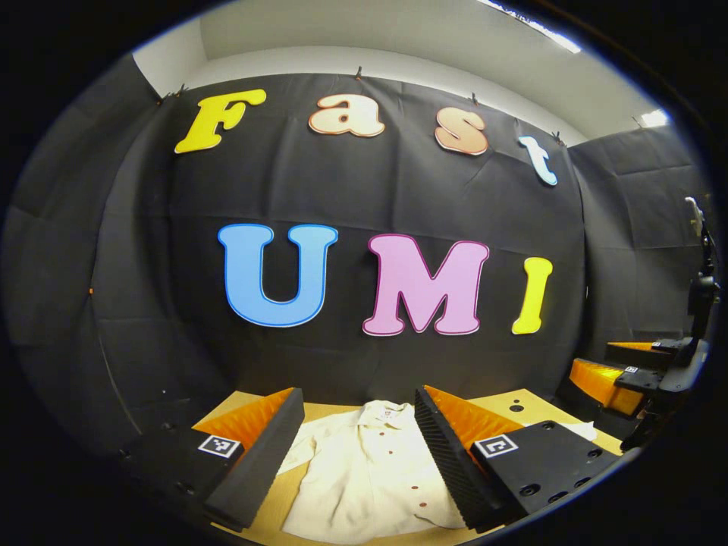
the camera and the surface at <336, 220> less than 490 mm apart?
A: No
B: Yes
A

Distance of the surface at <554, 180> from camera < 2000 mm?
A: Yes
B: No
A

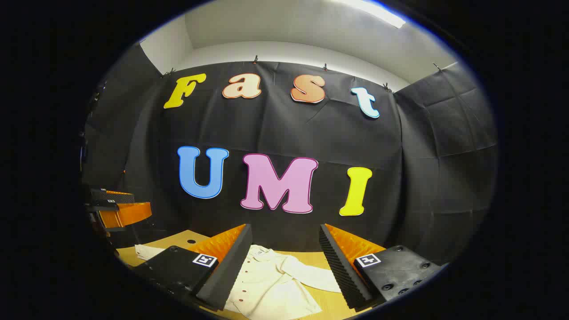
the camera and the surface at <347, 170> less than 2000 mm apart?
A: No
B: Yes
B

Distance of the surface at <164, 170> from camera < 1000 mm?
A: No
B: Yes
B

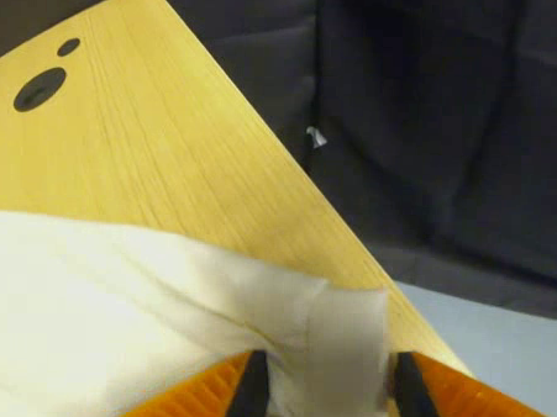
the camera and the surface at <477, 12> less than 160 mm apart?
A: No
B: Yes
A

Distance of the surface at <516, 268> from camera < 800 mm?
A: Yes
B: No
A

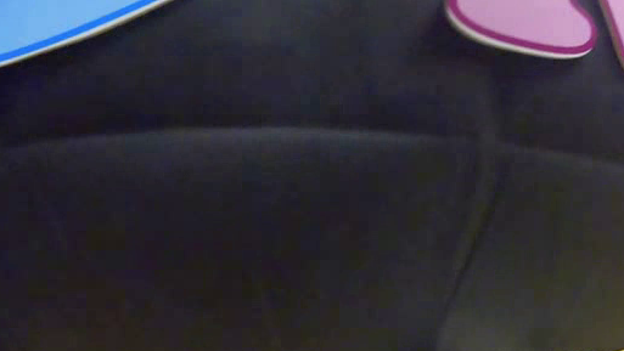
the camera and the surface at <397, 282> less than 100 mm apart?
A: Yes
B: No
B

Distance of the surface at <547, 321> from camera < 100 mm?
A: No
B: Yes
A

